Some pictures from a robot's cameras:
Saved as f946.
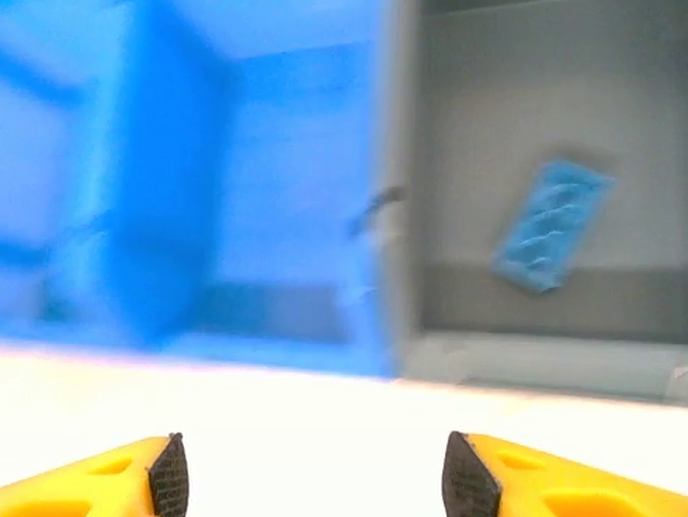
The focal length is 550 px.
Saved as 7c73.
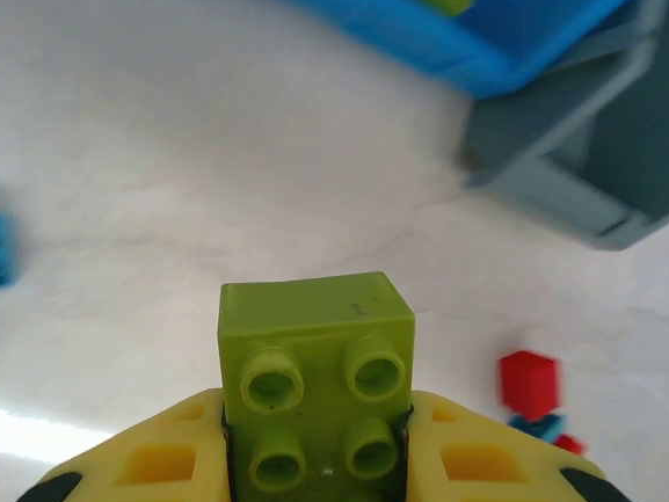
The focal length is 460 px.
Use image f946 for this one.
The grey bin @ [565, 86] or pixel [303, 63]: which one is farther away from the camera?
Pixel [303, 63], by depth.

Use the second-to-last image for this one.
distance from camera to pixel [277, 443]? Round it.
Pixel [277, 443] sits about 13 in away.

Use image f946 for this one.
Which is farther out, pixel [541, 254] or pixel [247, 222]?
Farther: pixel [247, 222]

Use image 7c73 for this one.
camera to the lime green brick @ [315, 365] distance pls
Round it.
I'd say 3 in.

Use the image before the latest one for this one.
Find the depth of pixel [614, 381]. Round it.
10 in.

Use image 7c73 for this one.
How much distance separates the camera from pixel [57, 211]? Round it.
I'd estimate 8 in.

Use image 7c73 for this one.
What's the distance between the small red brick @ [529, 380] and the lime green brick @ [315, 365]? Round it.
About 12 in.

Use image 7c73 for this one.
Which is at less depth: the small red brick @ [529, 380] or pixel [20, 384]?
Pretty sure it's pixel [20, 384].

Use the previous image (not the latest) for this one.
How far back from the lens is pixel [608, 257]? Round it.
Looks like 12 in.

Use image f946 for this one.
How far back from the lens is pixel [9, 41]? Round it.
Close to 15 in.

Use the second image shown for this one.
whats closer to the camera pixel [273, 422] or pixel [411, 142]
Pixel [273, 422] is nearer the lens.

